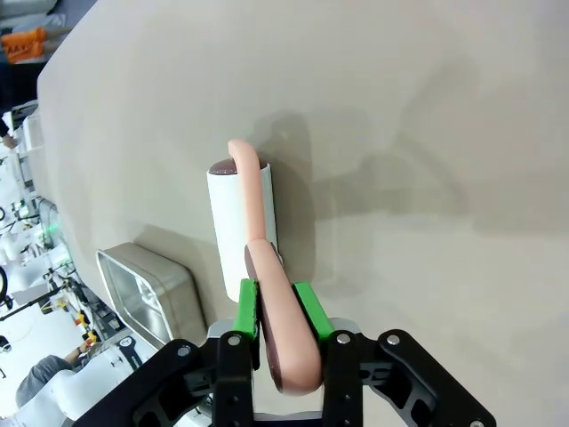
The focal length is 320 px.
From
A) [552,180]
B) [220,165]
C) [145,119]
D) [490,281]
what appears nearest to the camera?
[552,180]

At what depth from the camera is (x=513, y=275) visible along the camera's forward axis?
14.9 cm

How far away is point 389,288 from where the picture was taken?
20.4cm

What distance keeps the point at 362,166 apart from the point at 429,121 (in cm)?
5.0

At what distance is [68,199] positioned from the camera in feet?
2.072

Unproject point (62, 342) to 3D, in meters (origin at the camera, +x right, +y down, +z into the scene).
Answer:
(-2.815, 1.553, 3.174)

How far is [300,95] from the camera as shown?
19.6 centimetres

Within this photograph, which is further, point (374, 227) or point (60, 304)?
point (60, 304)

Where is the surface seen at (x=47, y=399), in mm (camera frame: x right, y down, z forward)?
(-635, 482, 589)

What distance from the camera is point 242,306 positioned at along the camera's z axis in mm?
140

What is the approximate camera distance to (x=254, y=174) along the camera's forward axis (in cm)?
18.9

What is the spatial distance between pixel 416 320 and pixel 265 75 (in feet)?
0.646

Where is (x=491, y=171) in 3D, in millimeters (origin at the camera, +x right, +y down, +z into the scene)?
(106, -25, 142)

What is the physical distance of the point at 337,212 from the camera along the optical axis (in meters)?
0.210

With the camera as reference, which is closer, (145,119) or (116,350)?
(145,119)

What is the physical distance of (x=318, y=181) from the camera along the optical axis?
0.211m

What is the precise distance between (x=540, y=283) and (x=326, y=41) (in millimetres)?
189

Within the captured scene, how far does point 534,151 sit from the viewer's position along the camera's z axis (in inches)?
4.87

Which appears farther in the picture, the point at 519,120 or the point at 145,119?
the point at 145,119

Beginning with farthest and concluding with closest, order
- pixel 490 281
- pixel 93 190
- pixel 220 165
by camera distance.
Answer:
1. pixel 93 190
2. pixel 220 165
3. pixel 490 281

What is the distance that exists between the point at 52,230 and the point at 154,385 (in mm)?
2202

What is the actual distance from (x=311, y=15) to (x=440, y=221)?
145 millimetres

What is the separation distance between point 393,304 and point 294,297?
0.308ft
